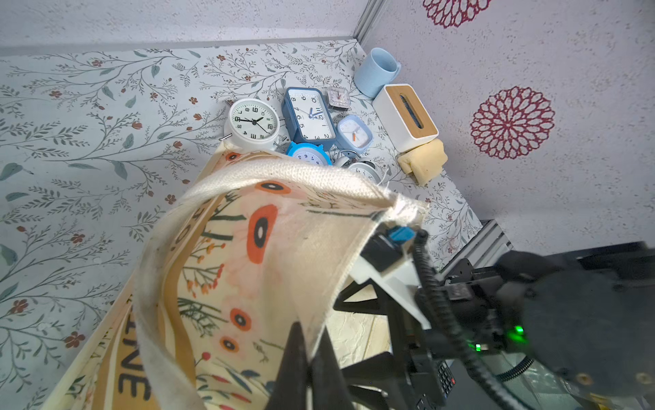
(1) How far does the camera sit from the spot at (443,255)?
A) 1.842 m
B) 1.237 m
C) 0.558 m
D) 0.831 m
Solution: C) 0.558 m
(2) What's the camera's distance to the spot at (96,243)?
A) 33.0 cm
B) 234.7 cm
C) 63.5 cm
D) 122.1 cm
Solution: A) 33.0 cm
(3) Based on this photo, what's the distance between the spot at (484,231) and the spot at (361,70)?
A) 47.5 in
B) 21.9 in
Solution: B) 21.9 in
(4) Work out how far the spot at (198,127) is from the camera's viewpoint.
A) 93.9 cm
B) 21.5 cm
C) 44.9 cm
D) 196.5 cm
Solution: C) 44.9 cm
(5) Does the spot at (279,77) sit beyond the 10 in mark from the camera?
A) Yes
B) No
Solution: A) Yes
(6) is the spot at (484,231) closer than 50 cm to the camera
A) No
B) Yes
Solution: A) No
